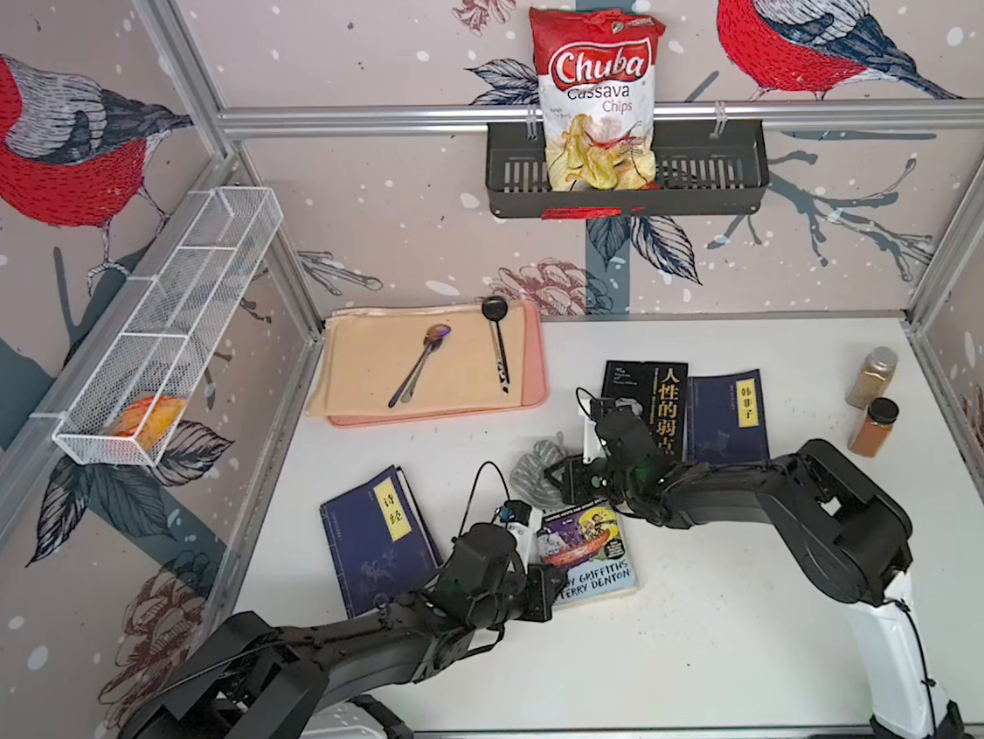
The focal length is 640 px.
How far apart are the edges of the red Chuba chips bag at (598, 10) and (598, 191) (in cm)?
22.8
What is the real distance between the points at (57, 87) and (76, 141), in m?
0.06
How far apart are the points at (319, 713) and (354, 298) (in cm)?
91.0
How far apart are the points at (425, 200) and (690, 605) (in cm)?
78.1
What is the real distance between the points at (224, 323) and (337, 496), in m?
0.31
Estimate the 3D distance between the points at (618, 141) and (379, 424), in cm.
60.7
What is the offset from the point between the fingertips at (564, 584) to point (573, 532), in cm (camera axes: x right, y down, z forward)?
1.3, -6.0, 4.9
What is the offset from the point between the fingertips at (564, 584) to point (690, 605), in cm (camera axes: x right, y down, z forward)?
17.6, 3.0, 0.3
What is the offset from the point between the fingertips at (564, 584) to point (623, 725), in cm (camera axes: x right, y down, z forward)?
7.7, 14.4, -9.2
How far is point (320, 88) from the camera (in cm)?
93.5
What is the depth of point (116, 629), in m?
0.77
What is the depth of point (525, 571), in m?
0.80
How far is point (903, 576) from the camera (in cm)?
59.1
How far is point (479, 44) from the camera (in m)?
0.90
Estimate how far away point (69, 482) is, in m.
0.70
